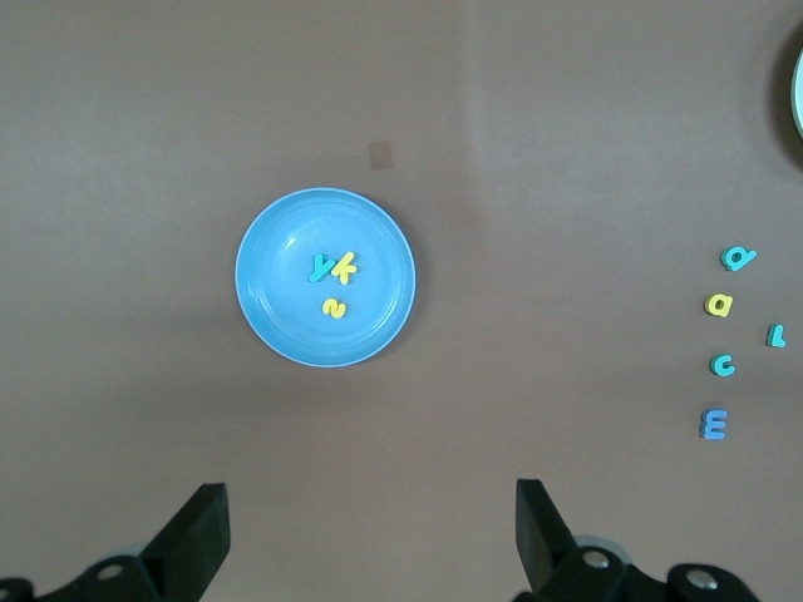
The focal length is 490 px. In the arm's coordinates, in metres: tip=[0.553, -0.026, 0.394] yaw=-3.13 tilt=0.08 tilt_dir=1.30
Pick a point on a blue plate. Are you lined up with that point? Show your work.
Blue plate: at (285, 287)
Where the gripper would land: (404, 304)
Offset right in the picture: about -0.135 m
Offset up in the picture: about 0.020 m
Picture right, in the arm's axes = (cos(yaw), sin(yaw)) = (cos(-3.13), sin(-3.13)) = (-1.000, -0.012)
Picture up, in the arm's axes = (-sin(yaw), cos(yaw)) = (0.012, -1.000)
Move = offset right * picture right + offset up * picture up = -0.135 * (-1.000, -0.012) + 0.020 * (0.012, -1.000) = (0.135, -0.018) m
Goal = tip + move = (0.553, -0.026) + (0.135, -0.018) = (0.688, -0.044) m
Length of the move = sqrt(0.135^2 + (-0.018)^2) = 0.136 m
Lined up (within 0.02 m)? 0.136 >= 0.02, so no
